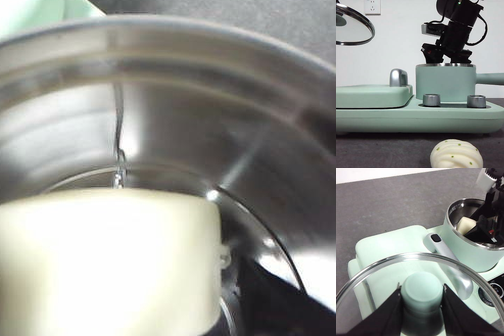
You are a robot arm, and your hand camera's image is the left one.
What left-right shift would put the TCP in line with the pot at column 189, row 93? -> right by 0.016 m
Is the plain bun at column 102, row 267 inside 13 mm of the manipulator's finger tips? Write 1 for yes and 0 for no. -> 0
